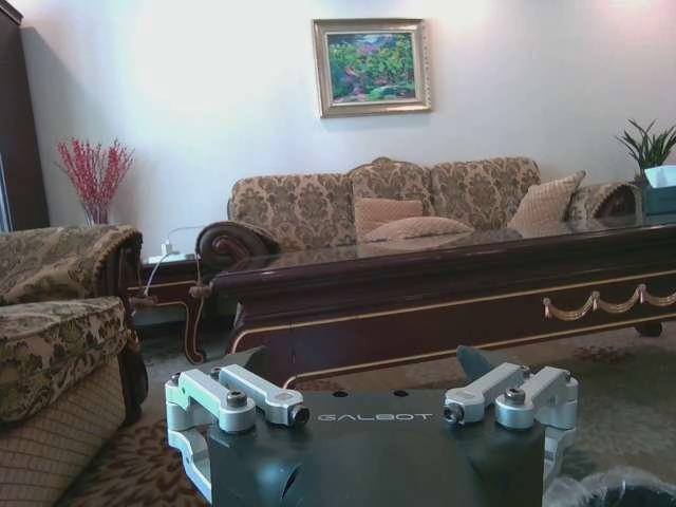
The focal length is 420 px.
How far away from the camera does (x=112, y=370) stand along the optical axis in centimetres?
123.1

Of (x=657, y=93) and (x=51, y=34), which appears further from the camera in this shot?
(x=657, y=93)

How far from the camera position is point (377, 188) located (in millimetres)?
2647

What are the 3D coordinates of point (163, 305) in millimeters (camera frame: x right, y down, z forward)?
(-820, 217, 1922)

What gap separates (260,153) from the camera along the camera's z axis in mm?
2816

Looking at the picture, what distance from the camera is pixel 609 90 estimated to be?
3.200m

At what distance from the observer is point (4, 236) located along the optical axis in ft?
4.285

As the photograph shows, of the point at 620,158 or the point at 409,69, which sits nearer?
the point at 409,69

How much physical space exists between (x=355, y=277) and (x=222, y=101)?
2.444m

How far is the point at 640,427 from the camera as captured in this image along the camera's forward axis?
103.1cm

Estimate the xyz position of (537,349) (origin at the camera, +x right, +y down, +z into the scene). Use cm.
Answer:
(80.1, 36.6, 168.4)

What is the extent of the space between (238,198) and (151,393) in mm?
1259

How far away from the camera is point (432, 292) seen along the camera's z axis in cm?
77.5

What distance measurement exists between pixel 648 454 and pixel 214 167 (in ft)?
8.584

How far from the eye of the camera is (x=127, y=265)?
1.403m

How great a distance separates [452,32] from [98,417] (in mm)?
3160

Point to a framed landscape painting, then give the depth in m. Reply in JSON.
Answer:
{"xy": [370, 66], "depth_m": 2.897}

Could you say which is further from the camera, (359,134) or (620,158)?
(620,158)
